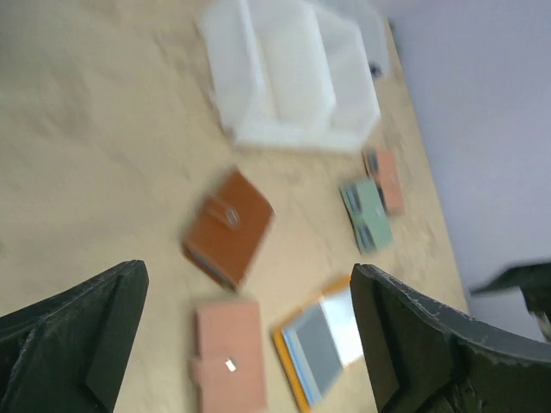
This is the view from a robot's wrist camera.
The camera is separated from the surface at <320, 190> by 525 millimeters.
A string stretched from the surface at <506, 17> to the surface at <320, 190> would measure 583 millimeters.
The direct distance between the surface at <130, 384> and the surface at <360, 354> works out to 306 millimeters.
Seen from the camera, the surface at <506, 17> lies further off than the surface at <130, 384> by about 457 millimeters.
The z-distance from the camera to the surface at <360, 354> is 491 millimeters.
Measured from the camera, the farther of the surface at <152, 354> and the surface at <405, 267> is the surface at <405, 267>.
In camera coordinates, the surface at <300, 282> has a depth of 458 millimeters.
